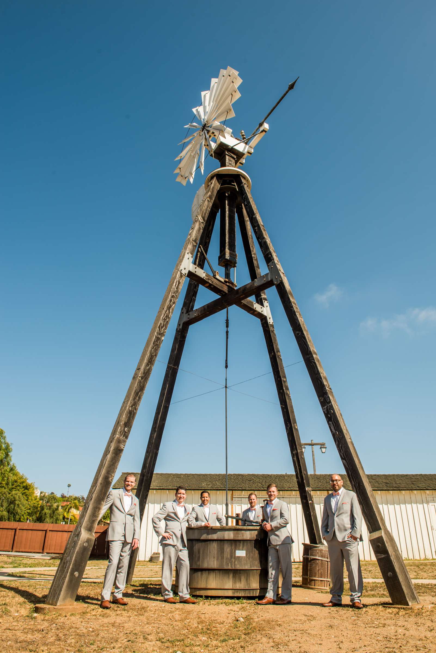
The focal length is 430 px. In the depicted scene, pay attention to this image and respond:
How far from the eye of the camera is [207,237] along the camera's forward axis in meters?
9.86

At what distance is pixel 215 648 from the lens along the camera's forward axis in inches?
143

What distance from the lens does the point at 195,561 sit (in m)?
6.20

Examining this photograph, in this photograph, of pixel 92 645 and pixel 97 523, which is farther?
pixel 97 523

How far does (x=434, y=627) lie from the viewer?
421 cm

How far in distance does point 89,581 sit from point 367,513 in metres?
5.12

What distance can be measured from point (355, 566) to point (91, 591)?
12.5ft

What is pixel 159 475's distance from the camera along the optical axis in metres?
21.2

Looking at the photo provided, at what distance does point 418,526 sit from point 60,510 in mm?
26966

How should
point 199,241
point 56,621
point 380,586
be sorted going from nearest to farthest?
point 56,621
point 380,586
point 199,241

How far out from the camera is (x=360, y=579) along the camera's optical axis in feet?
18.1

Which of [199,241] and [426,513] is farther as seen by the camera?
[426,513]

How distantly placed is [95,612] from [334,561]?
3.10 metres

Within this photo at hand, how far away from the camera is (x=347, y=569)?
5453 millimetres

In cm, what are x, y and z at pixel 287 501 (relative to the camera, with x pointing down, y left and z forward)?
(805, -320, 1962)

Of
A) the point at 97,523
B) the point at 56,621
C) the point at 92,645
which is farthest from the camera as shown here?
the point at 97,523

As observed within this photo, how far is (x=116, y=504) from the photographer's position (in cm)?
586

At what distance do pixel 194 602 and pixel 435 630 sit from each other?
2983mm

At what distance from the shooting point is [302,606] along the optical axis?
17.9 ft

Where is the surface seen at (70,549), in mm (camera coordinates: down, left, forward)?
(2768, 1836, 5285)

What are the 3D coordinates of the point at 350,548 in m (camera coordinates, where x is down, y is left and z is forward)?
(2.92, -1.74, 5.60)

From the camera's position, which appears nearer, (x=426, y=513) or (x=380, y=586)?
(x=380, y=586)

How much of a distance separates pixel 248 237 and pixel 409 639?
7770mm
